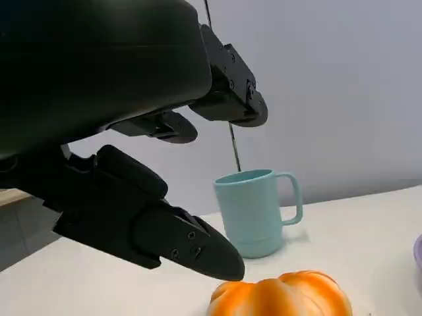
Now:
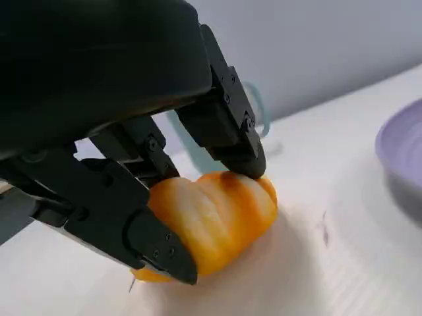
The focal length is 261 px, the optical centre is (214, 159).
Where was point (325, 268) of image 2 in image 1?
out of view
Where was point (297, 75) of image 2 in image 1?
[318, 170]
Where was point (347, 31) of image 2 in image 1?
[366, 146]
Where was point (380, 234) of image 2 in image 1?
out of view
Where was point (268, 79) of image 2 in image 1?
[292, 168]
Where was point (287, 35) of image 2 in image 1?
[316, 137]
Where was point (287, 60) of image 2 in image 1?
[312, 157]
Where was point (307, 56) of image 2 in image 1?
[330, 157]
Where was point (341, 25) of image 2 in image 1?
[361, 139]
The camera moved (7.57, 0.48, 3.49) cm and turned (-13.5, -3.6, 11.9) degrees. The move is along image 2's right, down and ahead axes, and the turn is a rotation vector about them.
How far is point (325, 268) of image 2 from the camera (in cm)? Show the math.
In image 1: out of view, so can't triangulate
Depth: about 13.7 cm
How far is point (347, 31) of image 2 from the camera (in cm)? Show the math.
In image 1: (366, 146)
Lens distortion: small
Without the rotation = (366, 146) rotated by (13.5, 3.6, -11.9) degrees = (385, 44)
Parallax in x = 385 - 347 = 38 px
Pixels from centre = 385 - 214 = 171 px
Depth = (focal length * move right - pixels from centre * move ahead) / parallax = (261 * 7.57 - 171 * 3.49) / 38 = (1975.77 - 596.79) / 38 = 1378.98 / 38 = 36.3 cm
